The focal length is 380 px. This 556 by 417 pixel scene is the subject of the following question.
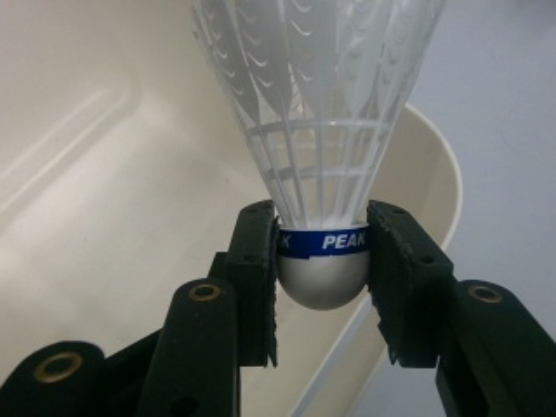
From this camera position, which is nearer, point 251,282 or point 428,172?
point 251,282

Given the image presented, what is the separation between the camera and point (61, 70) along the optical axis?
0.259 m

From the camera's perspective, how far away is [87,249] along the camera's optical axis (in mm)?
263

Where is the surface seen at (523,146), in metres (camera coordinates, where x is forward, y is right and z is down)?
(0.313, 0.210, -0.053)

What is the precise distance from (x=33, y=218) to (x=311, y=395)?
225 mm

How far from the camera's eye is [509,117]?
32.2cm

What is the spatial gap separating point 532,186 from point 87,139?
1.163 feet

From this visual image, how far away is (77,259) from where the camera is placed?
0.260 metres

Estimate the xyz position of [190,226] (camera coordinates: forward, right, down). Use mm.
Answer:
(272, -62, 13)

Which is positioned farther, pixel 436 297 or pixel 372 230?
pixel 372 230

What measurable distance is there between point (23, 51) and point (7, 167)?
82mm

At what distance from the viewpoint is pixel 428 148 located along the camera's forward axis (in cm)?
14.5

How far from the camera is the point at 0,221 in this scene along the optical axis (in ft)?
0.866

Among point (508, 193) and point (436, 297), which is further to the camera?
point (508, 193)

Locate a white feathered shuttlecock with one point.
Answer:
(322, 131)

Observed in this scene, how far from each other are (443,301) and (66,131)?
0.294 meters

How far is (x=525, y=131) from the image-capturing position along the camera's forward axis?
0.318m

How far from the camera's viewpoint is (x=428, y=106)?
0.322m
